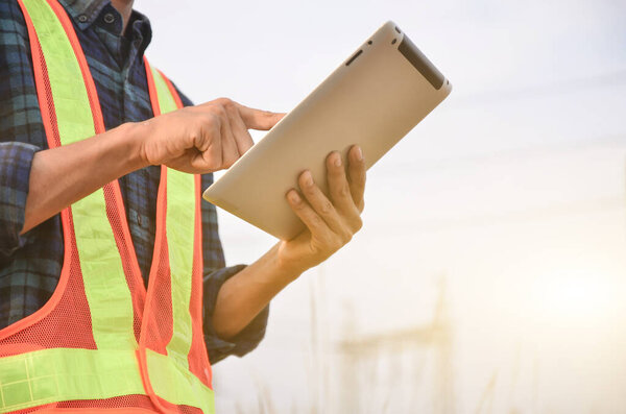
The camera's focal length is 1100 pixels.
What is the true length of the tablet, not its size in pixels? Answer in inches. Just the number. 9.1
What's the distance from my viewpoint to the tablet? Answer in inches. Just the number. 40.0
